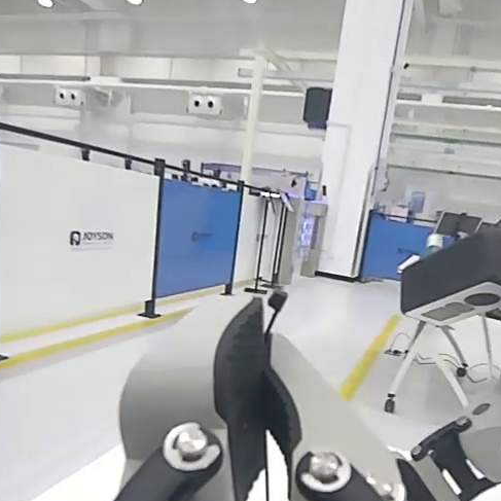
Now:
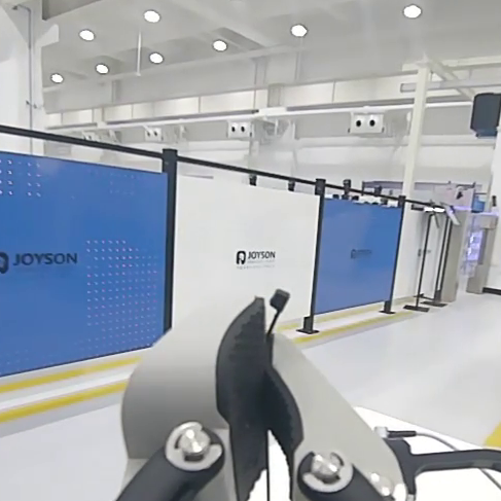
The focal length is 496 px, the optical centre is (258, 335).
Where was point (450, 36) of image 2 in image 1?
[283, 26]
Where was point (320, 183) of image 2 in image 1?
[159, 163]
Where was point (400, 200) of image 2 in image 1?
[239, 184]
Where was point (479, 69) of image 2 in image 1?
[311, 63]
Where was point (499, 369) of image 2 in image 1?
[328, 347]
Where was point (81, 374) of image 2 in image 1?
out of view
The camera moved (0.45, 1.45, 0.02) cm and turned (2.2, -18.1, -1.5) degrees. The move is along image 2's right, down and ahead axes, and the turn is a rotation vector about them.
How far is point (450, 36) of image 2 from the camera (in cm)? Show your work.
Same point in image 1: (283, 26)
Lens distortion: too large to triangulate
Depth by eye ≈ 511.5 cm
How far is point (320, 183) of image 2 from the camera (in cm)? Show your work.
Same point in image 1: (159, 163)
Lens distortion: small
Without the rotation = (159, 163) rotated by (-2.2, 18.1, 1.5) degrees = (322, 186)
Parallax in y = 186 - 183 = 3 px, too small to triangulate
Depth by eye ≈ 339.3 cm
